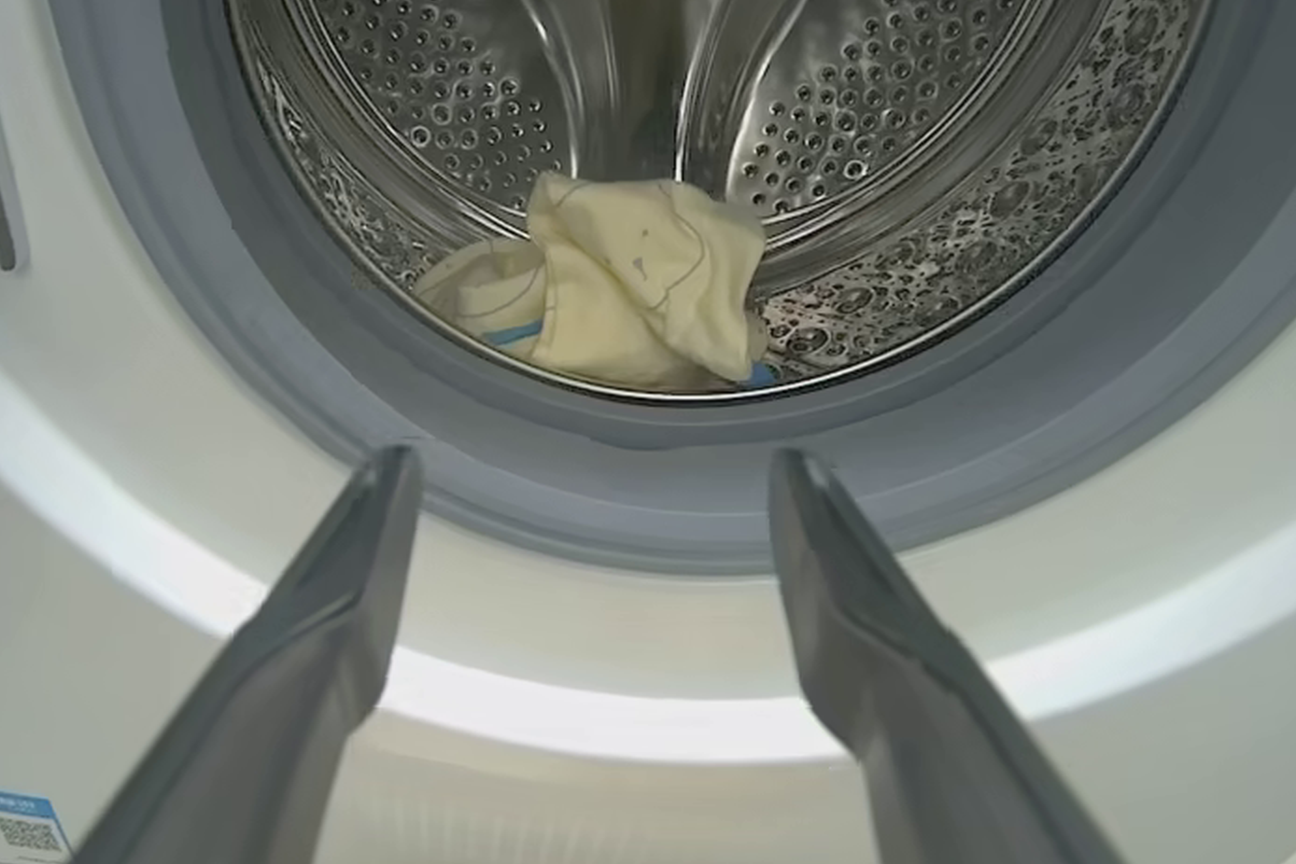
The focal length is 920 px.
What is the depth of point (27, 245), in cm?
25.0
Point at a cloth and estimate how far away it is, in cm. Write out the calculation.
Location: (611, 295)
Edges: (589, 379), (604, 183)
Size in pixels = sqrt((604 - 589)**2 + (379 - 183)**2) = 197 px
True size ~ 7.7 cm
Depth = focal length * true size / size in pixels = 920 * 7.7 / 197 = 36.0 cm
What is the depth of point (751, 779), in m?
0.321
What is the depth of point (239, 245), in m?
0.253
